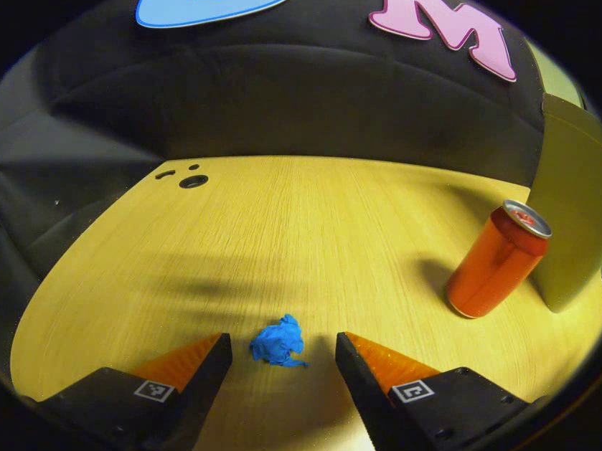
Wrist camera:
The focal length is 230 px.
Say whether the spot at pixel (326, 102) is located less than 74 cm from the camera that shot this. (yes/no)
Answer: Yes.
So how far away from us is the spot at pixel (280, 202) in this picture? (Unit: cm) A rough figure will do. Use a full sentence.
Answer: Along the camera's viewing axis, the spot at pixel (280, 202) is 32 cm out.
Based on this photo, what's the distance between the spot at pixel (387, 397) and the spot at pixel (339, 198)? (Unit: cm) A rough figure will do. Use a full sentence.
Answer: Going straight from the spot at pixel (387, 397) to the spot at pixel (339, 198) covers 30 cm.
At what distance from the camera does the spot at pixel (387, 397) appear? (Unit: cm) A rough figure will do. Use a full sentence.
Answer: From the look of it, the spot at pixel (387, 397) is 7 cm from the camera.
